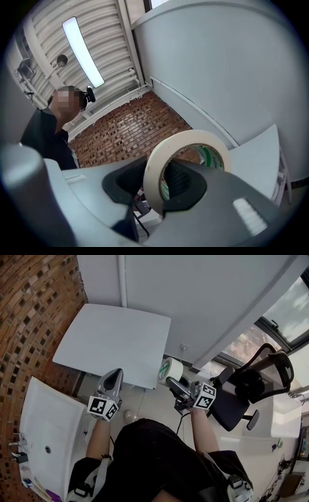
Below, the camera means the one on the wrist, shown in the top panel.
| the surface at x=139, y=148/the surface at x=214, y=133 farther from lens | the surface at x=139, y=148 |
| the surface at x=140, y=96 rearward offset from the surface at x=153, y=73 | 44.0 centimeters |
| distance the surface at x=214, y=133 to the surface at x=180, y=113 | 58.1 centimeters |
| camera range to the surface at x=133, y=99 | 154.9 centimeters |
